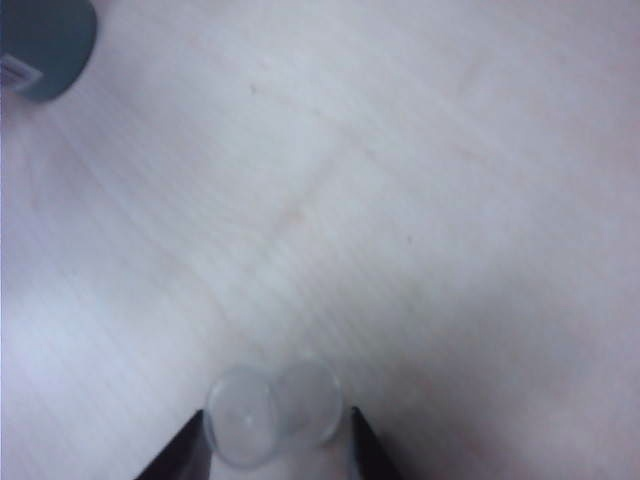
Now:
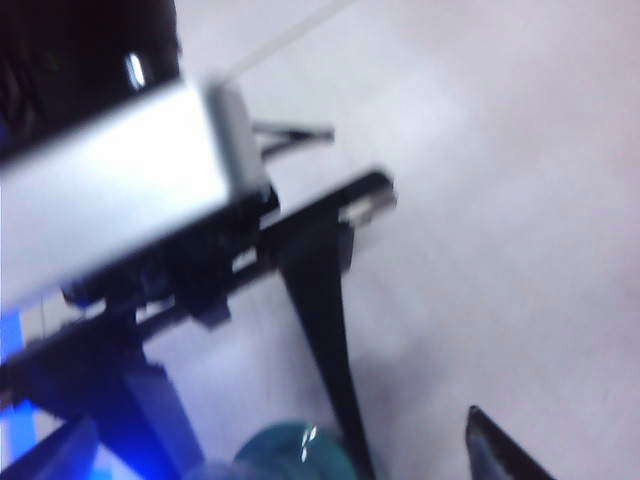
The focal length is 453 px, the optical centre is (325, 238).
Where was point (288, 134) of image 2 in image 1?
out of view
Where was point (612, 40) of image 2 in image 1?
out of view
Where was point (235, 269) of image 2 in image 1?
out of view
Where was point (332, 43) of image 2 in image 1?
out of view
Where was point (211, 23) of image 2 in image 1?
out of view
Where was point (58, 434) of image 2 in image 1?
on the gripper
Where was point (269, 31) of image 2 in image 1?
out of view
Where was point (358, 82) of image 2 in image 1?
out of view
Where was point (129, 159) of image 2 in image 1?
out of view
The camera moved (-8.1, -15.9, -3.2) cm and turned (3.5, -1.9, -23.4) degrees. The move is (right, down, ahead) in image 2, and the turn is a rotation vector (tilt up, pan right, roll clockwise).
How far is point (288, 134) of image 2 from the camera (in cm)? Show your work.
In image 1: out of view, so can't triangulate
Depth by eye ~ 29.7 cm
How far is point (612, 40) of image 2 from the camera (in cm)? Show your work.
In image 1: out of view, so can't triangulate
Depth by eye ~ 24.7 cm
